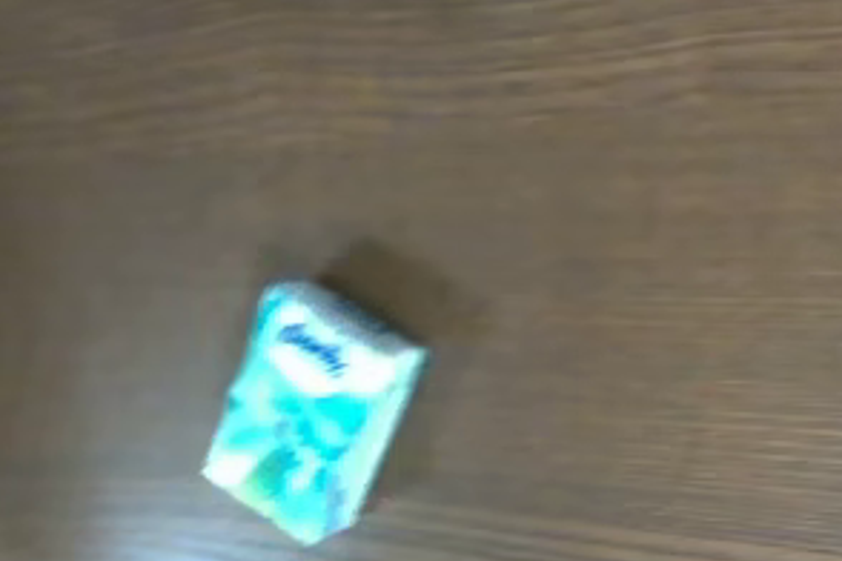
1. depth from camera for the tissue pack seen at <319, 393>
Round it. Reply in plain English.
The tissue pack seen at <319, 393> lies at roughly 30cm from the camera.
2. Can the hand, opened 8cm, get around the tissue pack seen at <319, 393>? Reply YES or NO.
YES.
